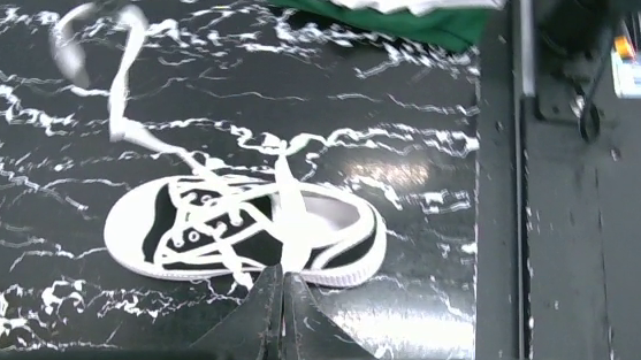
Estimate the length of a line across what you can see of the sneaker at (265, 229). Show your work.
Actual size ≈ 24.3 cm
Edge pixels: (106, 223), (386, 235)
Size in the image = √((386 − 106)² + (235 − 223)²) = 280 px
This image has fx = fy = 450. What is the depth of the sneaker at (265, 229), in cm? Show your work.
Distance = focal length × actual size ÷ size in the image = 450 × 24.3 ÷ 280 = 39.1 cm
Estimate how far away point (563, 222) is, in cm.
39.5
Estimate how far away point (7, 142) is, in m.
0.481
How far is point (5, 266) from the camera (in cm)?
43.4
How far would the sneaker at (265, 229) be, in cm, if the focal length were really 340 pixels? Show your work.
Distance = focal length × actual size ÷ size in the image = 340 × 24.3 ÷ 280 = 29.5 cm
